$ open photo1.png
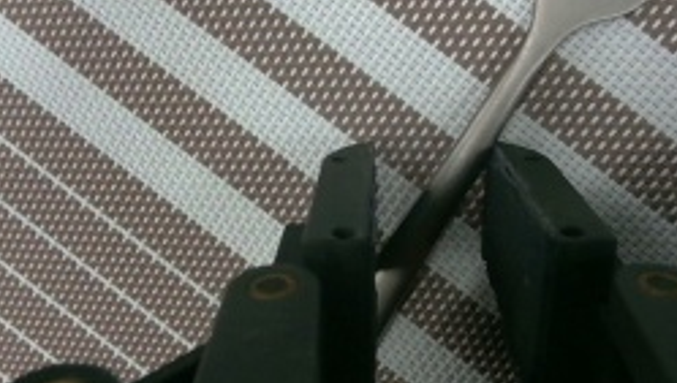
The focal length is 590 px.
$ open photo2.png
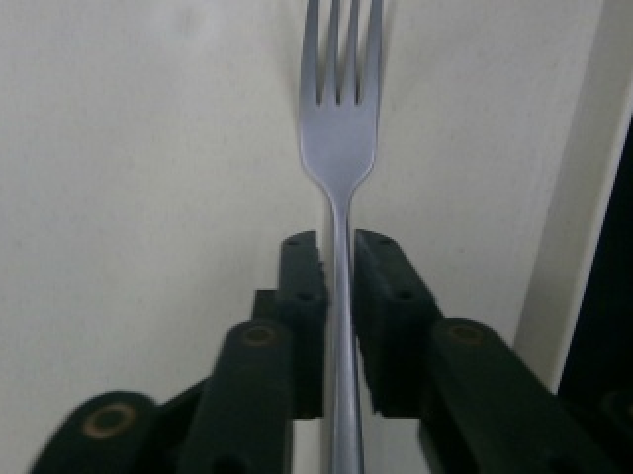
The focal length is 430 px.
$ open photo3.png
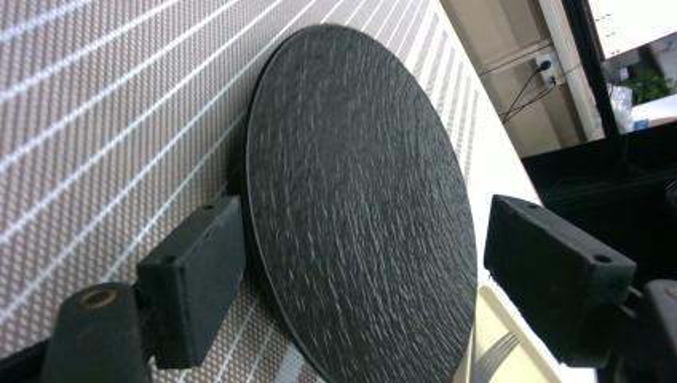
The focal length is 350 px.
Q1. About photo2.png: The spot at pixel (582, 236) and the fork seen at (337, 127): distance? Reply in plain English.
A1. Around 80 mm.

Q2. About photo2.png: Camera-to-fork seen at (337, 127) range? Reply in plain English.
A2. It's 133 mm away.

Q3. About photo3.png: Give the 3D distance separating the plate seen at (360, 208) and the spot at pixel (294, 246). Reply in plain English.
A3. roughly 61 mm

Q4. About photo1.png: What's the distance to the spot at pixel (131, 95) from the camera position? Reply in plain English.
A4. Close to 123 mm.

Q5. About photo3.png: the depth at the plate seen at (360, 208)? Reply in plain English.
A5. Roughly 195 mm from the viewpoint.

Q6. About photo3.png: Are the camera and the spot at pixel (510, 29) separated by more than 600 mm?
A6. yes

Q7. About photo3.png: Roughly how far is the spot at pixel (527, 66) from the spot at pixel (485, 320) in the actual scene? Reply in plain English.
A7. Close to 1614 mm.

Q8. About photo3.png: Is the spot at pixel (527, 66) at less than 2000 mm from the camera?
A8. yes

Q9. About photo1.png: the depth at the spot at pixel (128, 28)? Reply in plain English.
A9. The depth is 120 mm.

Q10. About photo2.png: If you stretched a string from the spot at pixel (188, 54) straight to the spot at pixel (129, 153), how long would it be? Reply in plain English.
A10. Straight line: 36 mm.

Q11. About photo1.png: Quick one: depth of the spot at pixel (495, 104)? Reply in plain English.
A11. 103 mm or so.

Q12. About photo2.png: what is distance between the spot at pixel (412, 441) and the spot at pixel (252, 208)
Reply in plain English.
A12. They're about 90 mm apart.

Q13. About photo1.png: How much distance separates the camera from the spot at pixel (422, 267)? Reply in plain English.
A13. Roughly 113 mm.

